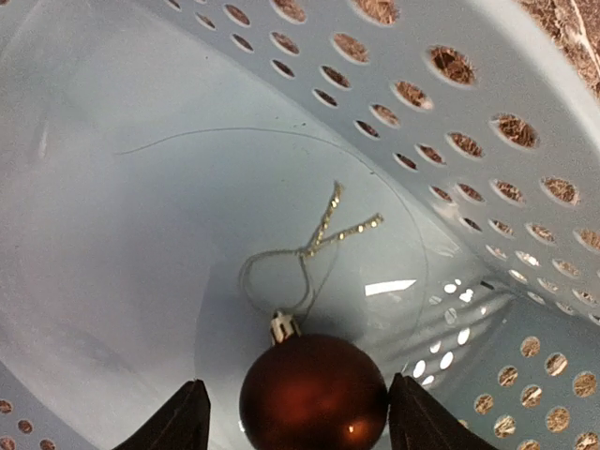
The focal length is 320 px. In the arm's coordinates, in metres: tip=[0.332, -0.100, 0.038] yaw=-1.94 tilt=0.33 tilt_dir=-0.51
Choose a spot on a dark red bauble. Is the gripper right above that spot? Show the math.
Dark red bauble: pixel (314, 394)
Spot straight below the gripper: (300, 396)
Gap right in the picture ~ 0.003 m
Gap up in the picture ~ 0.008 m
Picture right, in the arm's axes = (cos(yaw), sin(yaw)) = (cos(-1.94), sin(-1.94)) = (-0.361, -0.933)
Picture up, in the arm's axes = (-sin(yaw), cos(yaw)) = (0.933, -0.361)
Move = gap right * picture right + gap up * picture up = 0.003 * (-0.361, -0.933) + 0.008 * (0.933, -0.361) = (0.006, -0.006) m
Target = tip + move = (0.332, -0.100) + (0.006, -0.006) = (0.338, -0.106) m
Distance to move = sqrt(0.006**2 + (-0.006)**2) = 0.008 m
Lined up (within 0.02 m)? 0.008 < 0.02, so yes
